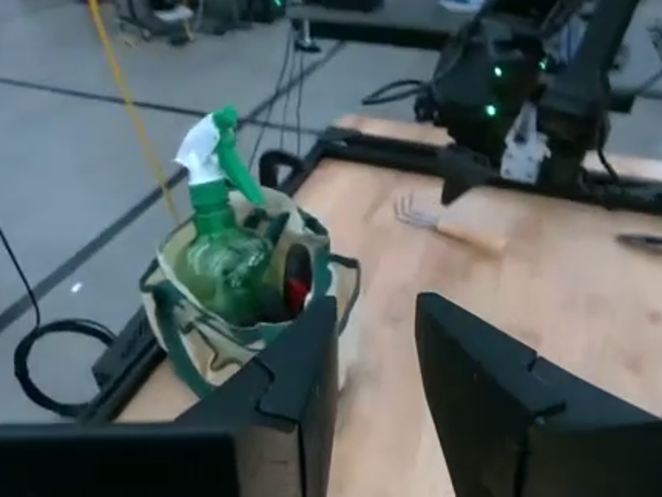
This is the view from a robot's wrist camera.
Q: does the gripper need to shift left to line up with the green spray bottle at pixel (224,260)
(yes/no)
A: yes
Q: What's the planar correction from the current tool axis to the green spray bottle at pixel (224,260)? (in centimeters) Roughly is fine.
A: left by 9 centimeters; down by 11 centimeters
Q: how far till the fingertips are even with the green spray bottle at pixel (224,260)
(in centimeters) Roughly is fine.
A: 26 centimeters
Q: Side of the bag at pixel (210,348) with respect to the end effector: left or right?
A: left
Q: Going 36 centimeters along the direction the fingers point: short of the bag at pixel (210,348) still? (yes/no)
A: no
